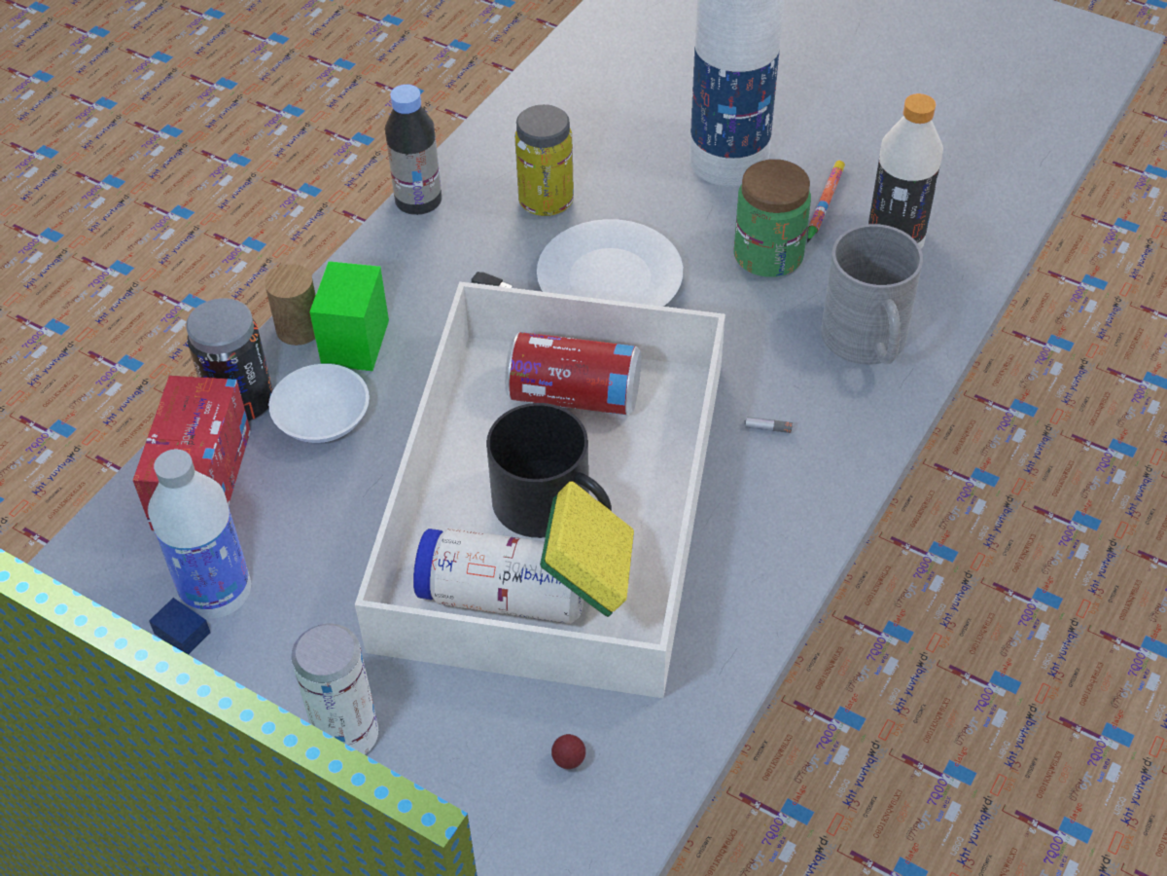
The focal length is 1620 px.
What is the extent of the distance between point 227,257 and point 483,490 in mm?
1411

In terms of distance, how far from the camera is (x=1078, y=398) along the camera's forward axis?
2.538 meters

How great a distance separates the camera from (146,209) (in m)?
2.844

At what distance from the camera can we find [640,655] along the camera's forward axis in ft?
4.322

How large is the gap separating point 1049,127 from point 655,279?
510mm

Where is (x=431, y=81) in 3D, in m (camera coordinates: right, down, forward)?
(-0.288, -0.675, 3.059)

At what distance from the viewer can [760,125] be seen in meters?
1.710

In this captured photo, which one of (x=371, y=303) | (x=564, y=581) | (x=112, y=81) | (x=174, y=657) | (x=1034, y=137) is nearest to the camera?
(x=174, y=657)

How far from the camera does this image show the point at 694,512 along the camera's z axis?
4.824 feet

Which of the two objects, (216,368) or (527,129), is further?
(527,129)

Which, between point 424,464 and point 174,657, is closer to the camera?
point 174,657

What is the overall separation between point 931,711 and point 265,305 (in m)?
1.266

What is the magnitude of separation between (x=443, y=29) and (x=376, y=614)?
2.049m

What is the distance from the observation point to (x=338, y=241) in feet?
9.140

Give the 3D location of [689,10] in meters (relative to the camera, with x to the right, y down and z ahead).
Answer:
(0.130, -0.520, 1.967)

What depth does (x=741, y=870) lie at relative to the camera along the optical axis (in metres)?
2.050

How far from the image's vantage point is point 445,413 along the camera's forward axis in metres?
1.562
